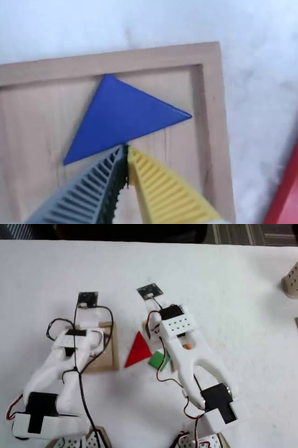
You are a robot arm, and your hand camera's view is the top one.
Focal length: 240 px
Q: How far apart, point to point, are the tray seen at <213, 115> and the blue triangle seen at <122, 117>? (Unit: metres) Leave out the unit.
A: 0.048
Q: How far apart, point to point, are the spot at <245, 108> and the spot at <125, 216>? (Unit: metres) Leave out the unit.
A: 0.087
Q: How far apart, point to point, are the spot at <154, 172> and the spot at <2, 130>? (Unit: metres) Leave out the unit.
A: 0.081
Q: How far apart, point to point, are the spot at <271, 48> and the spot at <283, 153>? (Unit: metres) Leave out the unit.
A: 0.056
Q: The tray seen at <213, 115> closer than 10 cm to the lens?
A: no
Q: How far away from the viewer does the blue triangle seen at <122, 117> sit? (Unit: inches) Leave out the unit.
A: 4.8
